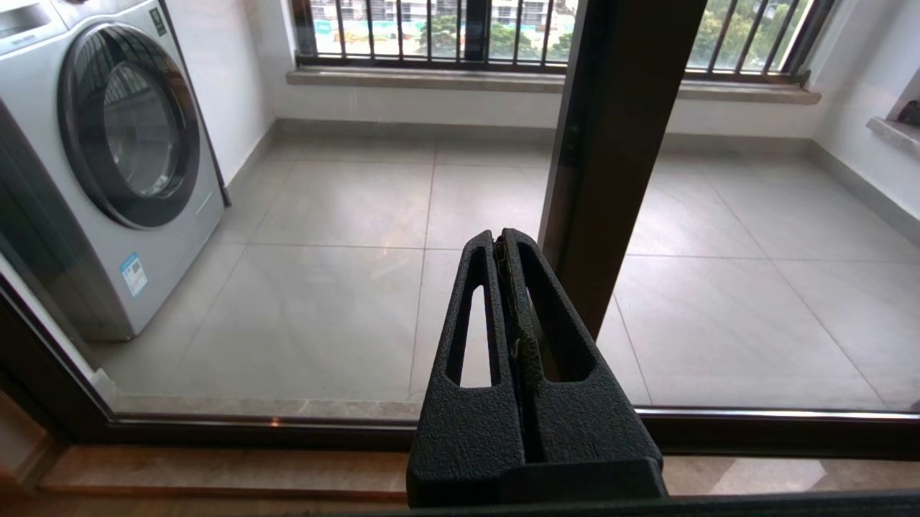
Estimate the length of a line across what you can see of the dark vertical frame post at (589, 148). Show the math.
True span ≈ 12.3 cm
Edges: (556, 138), (652, 169)
Span in the image = sqrt((652 - 556)^2 + (169 - 138)^2) = 101 px
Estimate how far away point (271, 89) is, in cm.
208.9
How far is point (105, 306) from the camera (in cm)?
115.2
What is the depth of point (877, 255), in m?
1.631
